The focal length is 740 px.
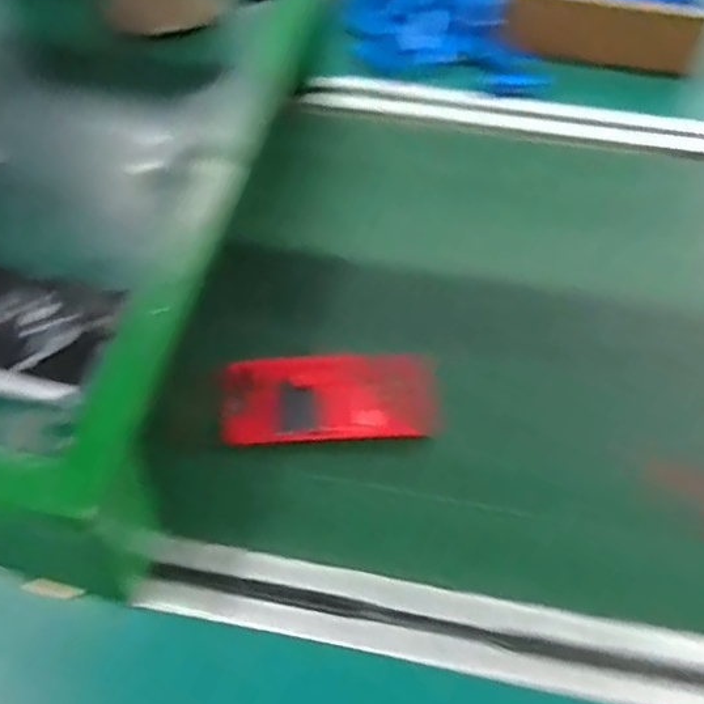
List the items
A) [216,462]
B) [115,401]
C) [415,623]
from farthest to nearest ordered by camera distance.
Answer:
[216,462]
[415,623]
[115,401]

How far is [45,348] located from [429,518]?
0.831 ft

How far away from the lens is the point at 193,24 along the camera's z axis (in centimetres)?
49.9

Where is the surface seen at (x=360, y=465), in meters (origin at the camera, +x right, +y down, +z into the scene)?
(0.005, 0.072, 0.463)

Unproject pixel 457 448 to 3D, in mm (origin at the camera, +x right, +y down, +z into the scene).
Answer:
(67, 63, 479)

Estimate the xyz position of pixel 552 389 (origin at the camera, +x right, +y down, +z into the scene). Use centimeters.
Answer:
(15.5, 3.0, 58.1)

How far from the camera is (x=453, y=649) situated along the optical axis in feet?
1.245

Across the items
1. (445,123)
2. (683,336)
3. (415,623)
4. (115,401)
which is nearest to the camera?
(115,401)

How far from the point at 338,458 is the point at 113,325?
174 mm

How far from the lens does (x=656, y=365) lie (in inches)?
21.98

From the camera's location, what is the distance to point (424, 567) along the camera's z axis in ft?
1.507

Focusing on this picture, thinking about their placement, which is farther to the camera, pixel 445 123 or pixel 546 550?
pixel 445 123

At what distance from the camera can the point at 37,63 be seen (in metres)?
0.543

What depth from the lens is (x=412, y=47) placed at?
656mm

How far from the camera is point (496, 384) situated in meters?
0.589

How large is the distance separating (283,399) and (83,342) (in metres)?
0.147

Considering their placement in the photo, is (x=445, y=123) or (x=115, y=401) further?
(x=445, y=123)

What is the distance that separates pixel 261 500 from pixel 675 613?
9.68 inches

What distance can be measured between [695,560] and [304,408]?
24.2 centimetres

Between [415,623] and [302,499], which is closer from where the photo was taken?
[415,623]

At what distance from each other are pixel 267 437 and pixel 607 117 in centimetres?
46.0

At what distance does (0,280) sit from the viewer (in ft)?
1.171

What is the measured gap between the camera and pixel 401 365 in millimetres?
478
